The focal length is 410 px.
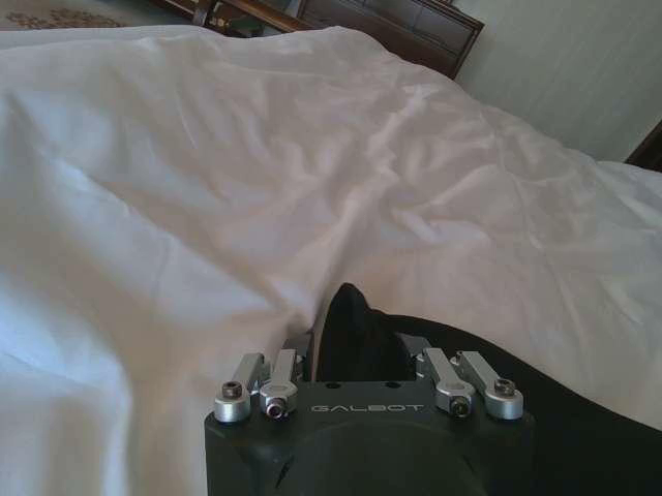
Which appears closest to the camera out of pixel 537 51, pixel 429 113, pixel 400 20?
pixel 429 113

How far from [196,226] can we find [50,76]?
11.4 centimetres

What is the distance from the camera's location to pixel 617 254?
0.526 m

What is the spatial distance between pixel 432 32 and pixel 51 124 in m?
2.854

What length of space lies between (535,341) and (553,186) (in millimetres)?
517

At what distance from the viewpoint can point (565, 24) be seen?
2821 millimetres

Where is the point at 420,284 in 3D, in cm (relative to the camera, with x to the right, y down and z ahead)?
(6.1, 2.2, 28.6)

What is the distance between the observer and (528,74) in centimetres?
301.5

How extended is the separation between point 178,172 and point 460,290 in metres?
0.210

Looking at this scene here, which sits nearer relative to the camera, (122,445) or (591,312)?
(122,445)

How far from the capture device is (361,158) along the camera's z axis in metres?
0.443

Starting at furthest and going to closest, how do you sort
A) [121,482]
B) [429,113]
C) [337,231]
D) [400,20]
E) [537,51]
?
[537,51] > [400,20] > [429,113] > [337,231] > [121,482]

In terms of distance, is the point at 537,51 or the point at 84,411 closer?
the point at 84,411

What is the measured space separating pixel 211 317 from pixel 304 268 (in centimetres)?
6.9

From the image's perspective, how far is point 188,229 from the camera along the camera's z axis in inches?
9.30

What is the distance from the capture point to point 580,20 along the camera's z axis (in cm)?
279.6

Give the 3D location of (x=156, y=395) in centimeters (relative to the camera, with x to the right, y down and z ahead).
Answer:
(-6.8, 5.5, 15.7)

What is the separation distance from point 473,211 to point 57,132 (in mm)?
374

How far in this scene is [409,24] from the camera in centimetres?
259.8

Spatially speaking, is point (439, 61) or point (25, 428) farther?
point (439, 61)

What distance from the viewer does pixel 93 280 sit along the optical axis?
0.593 ft

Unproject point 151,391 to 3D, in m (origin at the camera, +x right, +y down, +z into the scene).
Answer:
(-0.070, 0.053, 0.157)

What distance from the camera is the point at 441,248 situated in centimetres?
33.4
